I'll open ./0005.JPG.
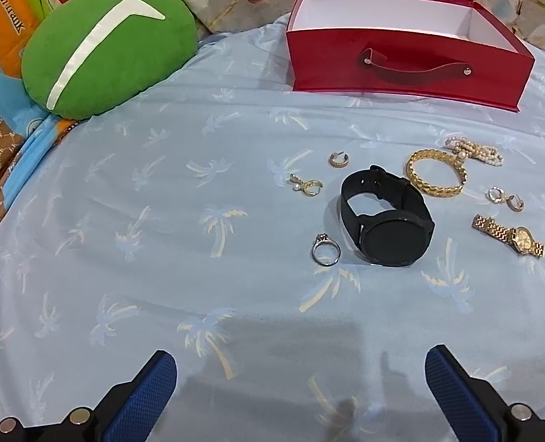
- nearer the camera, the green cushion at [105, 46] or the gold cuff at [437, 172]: gold cuff
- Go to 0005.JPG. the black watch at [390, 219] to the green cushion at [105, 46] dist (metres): 0.555
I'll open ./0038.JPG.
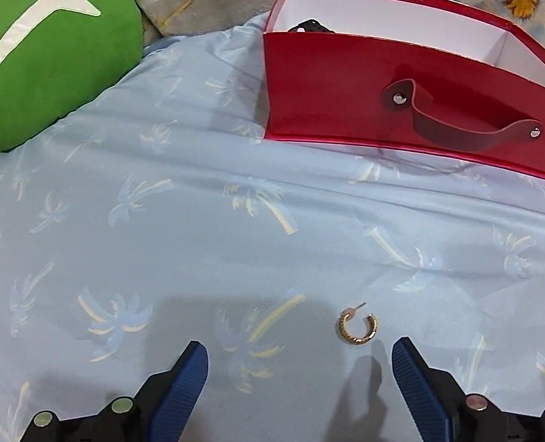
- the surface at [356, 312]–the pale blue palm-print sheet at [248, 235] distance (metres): 0.073
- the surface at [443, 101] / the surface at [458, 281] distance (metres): 0.131
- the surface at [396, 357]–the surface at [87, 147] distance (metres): 0.304
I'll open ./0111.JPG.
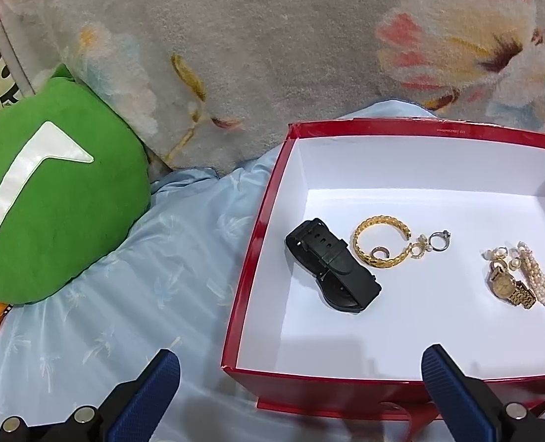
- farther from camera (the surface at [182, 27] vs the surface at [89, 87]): surface at [89, 87]
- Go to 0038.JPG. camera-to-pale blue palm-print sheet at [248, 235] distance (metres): 0.172
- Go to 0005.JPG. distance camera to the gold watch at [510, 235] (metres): 0.188
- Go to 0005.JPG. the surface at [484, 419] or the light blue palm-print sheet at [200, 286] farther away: light blue palm-print sheet at [200, 286]
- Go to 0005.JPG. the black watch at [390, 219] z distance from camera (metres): 0.173
